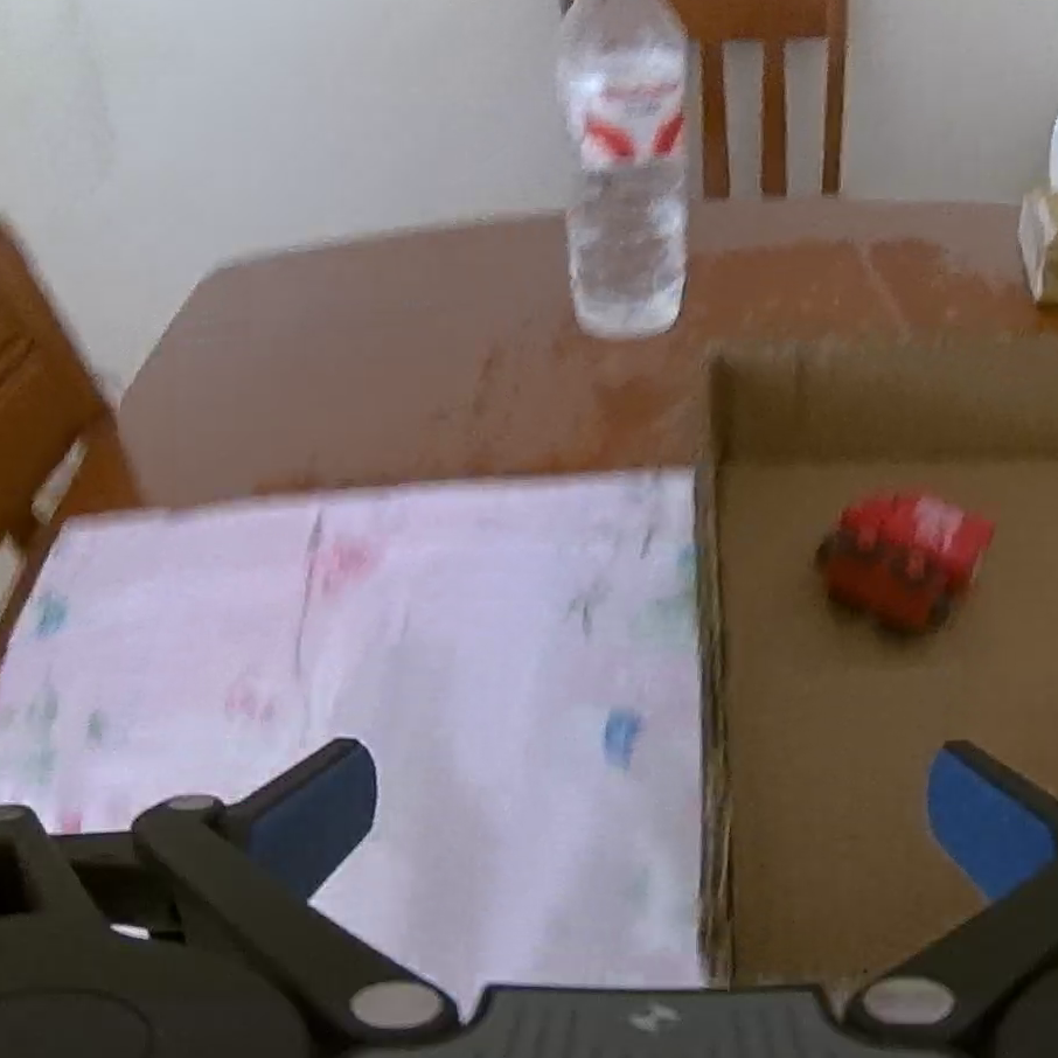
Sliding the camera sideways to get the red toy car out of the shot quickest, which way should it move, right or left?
left
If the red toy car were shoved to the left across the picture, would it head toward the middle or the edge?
the middle
